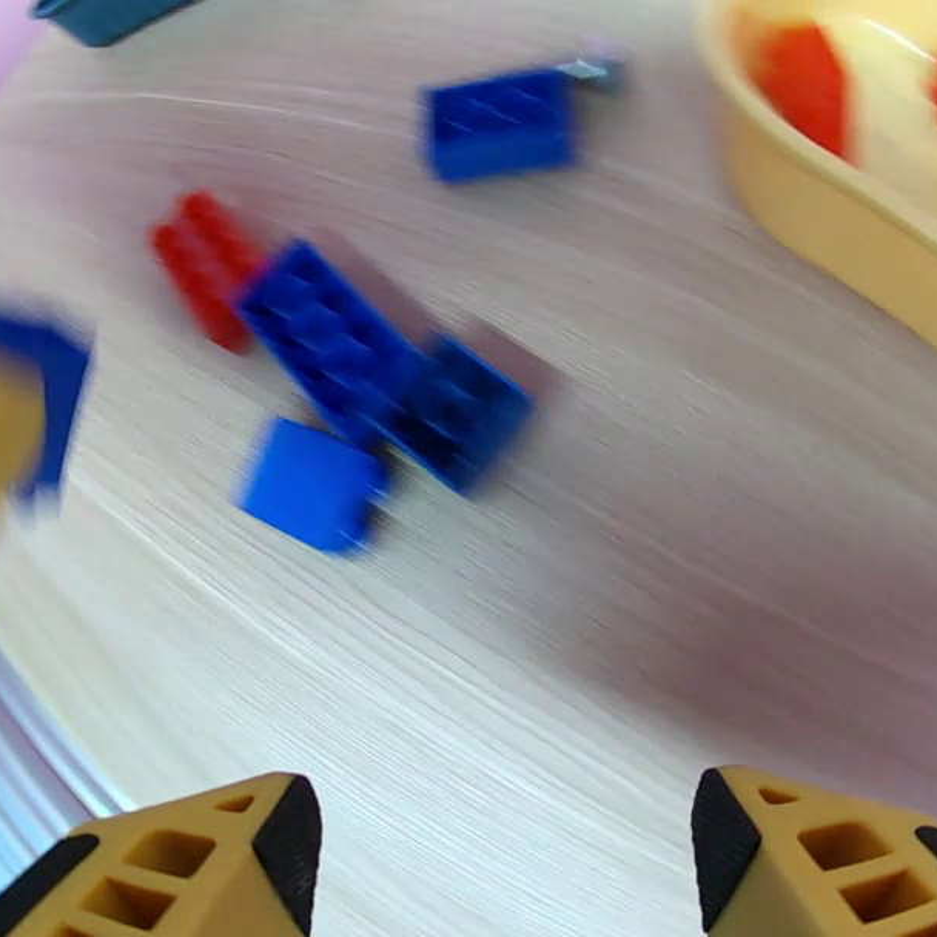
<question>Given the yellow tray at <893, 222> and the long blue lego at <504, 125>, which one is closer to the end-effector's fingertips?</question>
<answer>The yellow tray</answer>
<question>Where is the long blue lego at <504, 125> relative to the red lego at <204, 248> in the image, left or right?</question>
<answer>Right</answer>
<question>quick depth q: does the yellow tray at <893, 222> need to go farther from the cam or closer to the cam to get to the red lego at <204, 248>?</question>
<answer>Farther</answer>
